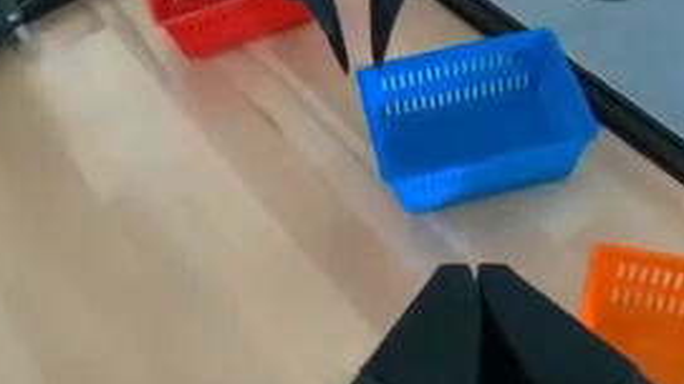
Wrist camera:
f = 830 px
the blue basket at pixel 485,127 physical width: 16 cm.
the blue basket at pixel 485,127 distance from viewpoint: 65 cm.
